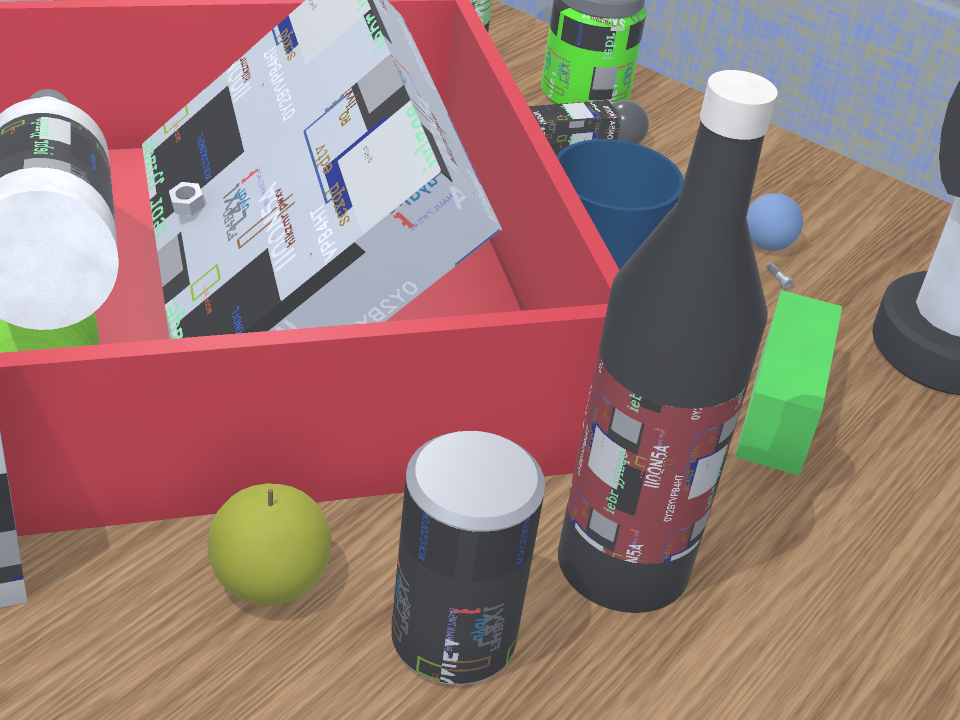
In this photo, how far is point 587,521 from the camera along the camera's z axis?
0.73m

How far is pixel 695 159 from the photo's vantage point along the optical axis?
608 millimetres

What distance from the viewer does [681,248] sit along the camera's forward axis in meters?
0.62

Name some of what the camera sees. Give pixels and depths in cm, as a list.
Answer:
- bottle (672,370): 64.3 cm
- block (790,383): 83.4 cm

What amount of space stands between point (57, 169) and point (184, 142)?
22.1cm

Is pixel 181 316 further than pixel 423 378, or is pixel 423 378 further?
pixel 181 316

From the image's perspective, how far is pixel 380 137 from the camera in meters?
0.79

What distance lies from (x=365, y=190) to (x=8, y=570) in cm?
27.8

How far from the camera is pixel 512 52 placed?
124.6 cm

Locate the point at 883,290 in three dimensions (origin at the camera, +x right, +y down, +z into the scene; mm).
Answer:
(297, -51, 1015)

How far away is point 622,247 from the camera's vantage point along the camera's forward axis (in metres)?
0.90

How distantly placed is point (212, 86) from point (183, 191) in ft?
0.38

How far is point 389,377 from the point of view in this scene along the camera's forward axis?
2.440 feet

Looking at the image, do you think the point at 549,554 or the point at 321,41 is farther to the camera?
the point at 321,41

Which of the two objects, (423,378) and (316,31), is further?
(316,31)

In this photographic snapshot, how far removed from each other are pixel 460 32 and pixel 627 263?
17.07 inches

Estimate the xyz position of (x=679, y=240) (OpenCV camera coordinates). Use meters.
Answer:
(0.091, -0.054, 0.625)

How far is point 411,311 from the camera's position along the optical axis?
0.93m
